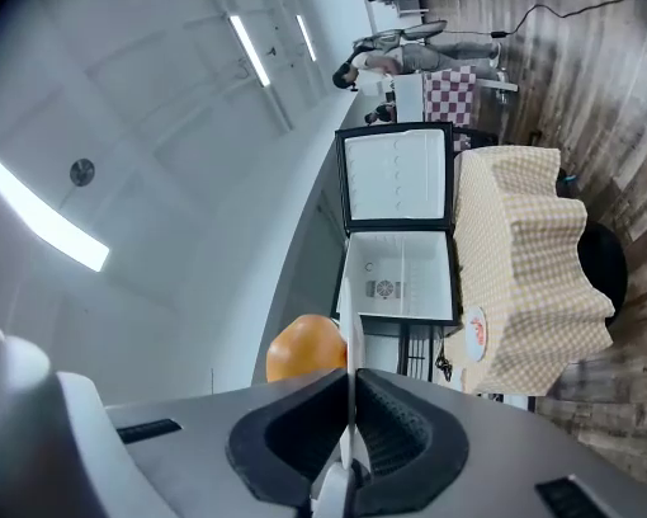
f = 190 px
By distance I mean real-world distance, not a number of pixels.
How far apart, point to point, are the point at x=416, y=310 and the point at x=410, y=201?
49 centimeters

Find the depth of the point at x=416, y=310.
80 centimeters

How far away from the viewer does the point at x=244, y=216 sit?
288 centimeters

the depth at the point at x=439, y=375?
70 centimeters

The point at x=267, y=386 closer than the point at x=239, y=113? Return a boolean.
True

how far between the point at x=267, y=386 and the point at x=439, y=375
98 centimeters

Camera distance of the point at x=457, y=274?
63 centimeters

